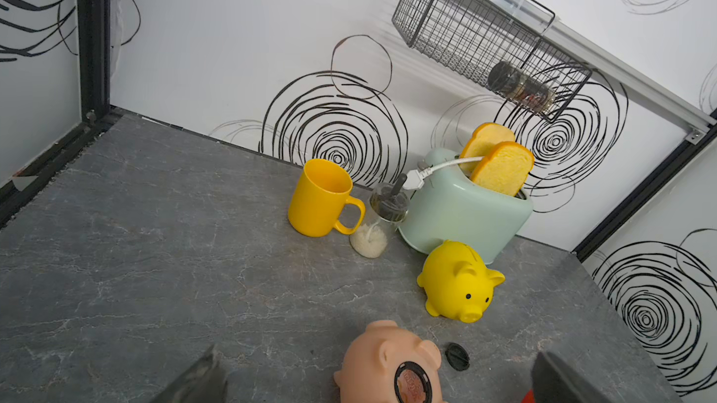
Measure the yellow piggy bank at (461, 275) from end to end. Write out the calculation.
Actual span: about 10.9 cm
Opposite edges: (437, 315), (475, 252)
Span in pixels = sqrt((475 - 437)^2 + (315 - 252)^2) = 74 px
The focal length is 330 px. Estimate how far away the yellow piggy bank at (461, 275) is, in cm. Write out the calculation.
Distance from the camera = focal length * actual span / span in pixels = 330 * 10.9 / 74 = 48.6 cm
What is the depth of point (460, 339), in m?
0.519
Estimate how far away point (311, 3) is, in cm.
56.6
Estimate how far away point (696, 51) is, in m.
0.672
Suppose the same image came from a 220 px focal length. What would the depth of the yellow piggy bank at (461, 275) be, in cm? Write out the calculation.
Distance from the camera = focal length * actual span / span in pixels = 220 * 10.9 / 74 = 32.4 cm
